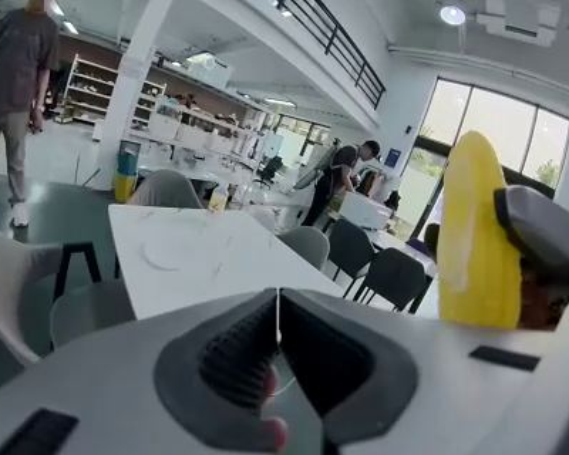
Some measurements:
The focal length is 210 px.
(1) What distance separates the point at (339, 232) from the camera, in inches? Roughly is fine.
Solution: 71
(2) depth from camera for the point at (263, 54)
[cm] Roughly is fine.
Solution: 274
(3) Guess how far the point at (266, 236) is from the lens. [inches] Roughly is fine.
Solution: 41
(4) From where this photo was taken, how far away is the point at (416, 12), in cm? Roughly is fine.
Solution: 299
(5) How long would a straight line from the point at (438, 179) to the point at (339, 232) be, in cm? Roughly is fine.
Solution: 421
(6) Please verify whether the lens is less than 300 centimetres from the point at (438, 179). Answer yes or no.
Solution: no
